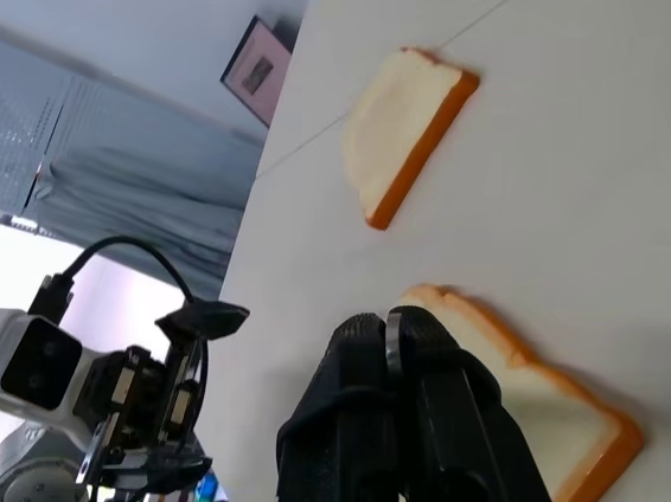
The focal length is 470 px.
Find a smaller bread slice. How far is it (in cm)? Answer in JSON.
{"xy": [409, 105], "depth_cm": 30.4}
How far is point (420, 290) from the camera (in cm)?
23.3
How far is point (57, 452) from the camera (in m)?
0.318
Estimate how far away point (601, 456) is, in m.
0.136
